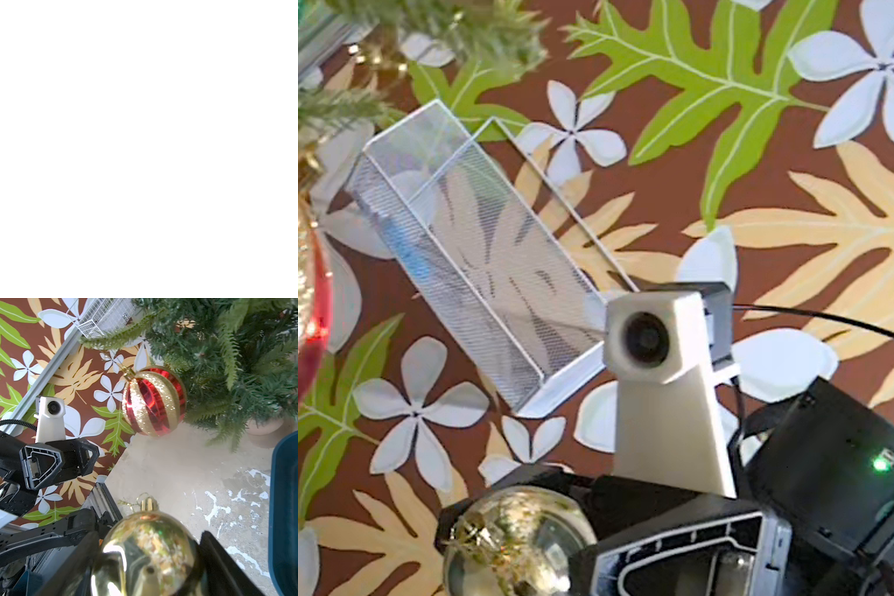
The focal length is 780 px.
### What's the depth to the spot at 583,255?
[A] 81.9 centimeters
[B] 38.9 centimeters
[A]

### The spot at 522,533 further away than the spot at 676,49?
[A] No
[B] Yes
[A]

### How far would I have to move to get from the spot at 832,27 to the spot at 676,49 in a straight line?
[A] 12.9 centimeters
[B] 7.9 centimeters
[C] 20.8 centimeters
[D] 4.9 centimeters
[A]

